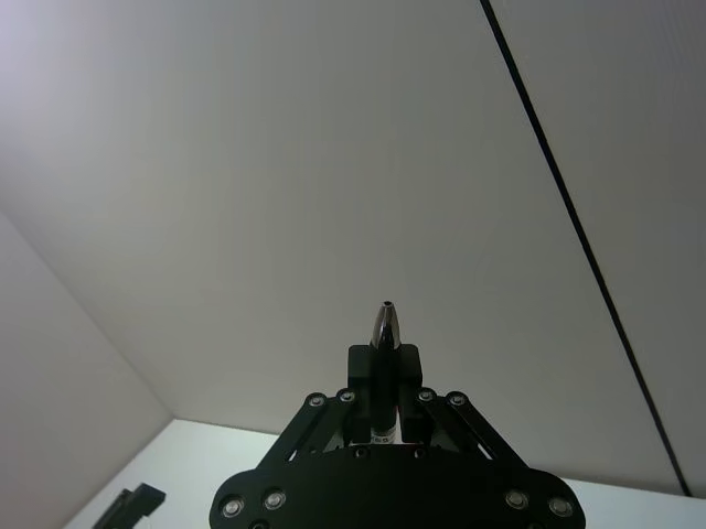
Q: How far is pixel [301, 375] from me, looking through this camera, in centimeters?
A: 57.4 centimeters.
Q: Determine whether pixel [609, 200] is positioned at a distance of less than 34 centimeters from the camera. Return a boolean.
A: True
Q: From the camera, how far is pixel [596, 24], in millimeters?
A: 213 millimeters.
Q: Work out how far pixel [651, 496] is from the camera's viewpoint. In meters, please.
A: 0.359 meters.
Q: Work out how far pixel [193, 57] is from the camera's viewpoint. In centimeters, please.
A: 36.1 centimeters.
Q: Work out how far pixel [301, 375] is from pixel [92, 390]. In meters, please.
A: 0.580 meters.
